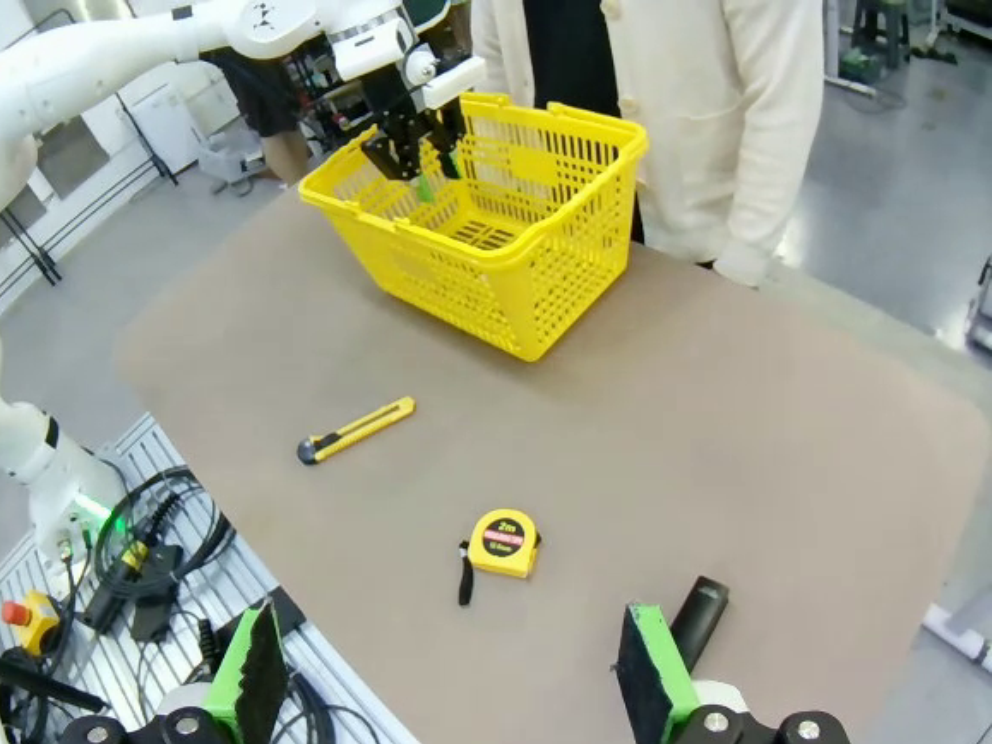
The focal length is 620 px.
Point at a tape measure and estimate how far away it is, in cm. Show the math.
Position in the image: (502, 547)
Edge pixels: (462, 565), (537, 531)
Apparent size = √((537 − 462)² + (565 − 531)²) = 82 px
Physical size ≈ 7.6 cm
Distance = focal length × physical size / apparent size = 620 × 7.6 / 82 = 57.5 cm
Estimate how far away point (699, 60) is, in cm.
59.2
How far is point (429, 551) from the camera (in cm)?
58.6
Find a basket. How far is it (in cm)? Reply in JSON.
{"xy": [525, 201], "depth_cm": 78.4}
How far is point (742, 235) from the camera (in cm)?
68.1
